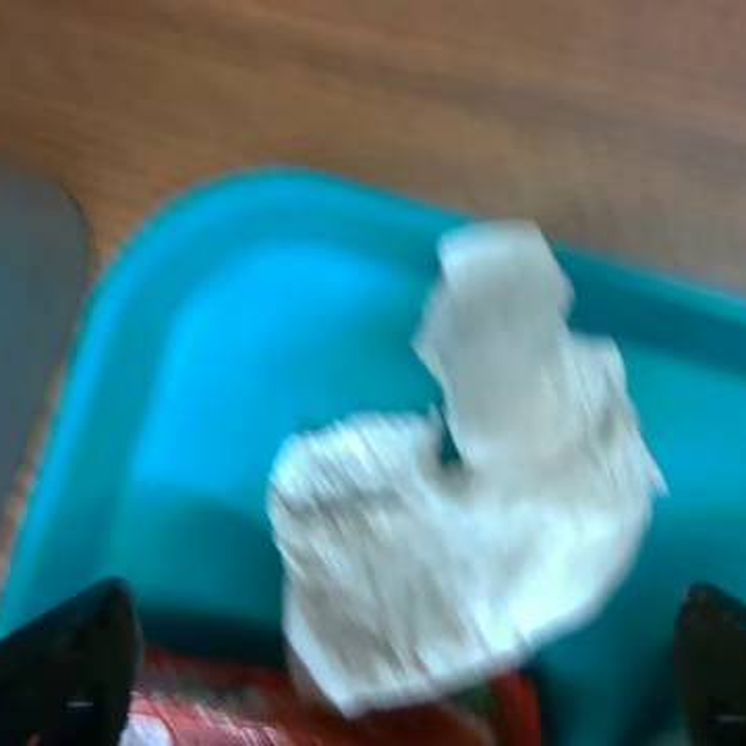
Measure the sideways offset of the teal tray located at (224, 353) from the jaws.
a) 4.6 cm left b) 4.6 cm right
a
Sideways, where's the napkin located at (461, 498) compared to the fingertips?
1.1 cm right
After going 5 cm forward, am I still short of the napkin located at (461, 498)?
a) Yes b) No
b
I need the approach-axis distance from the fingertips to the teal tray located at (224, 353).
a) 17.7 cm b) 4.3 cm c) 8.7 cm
c
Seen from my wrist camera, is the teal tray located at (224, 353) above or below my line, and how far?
0.3 cm up
